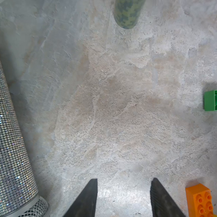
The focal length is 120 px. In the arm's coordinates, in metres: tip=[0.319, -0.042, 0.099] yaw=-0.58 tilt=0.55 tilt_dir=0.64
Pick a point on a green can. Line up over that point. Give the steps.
Green can: at (127, 12)
Going straight down, the gripper lands at: (112, 152)
Gap right in the image ~ 0.017 m
Gap up in the image ~ 0.177 m
Image right, in the arm's axes = (cos(yaw), sin(yaw)) = (cos(-0.58), sin(-0.58)) = (0.836, -0.548)
Image up, in the arm's axes = (-sin(yaw), cos(yaw)) = (0.548, 0.836)
Move = gap right * image right + gap up * image up = 0.017 * (0.836, -0.548) + 0.177 * (0.548, 0.836) = (0.111, 0.139) m
Target = tip + move = (0.319, -0.042) + (0.111, 0.139) = (0.430, 0.097) m
Length of the move = sqrt(0.111**2 + 0.139**2) = 0.178 m
Already lined up (within 0.02 m)? 0.178 >= 0.02, so no
